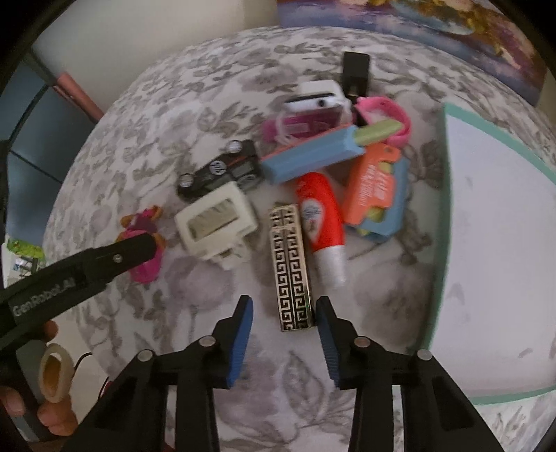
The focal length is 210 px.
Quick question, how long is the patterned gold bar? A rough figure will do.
8 centimetres or so.
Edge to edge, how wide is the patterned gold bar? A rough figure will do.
It measures about 2 centimetres.
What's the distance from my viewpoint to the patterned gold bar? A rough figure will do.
It's 13 centimetres away.
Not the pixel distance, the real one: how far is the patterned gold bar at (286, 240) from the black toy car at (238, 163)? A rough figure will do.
It comes to 7 centimetres.
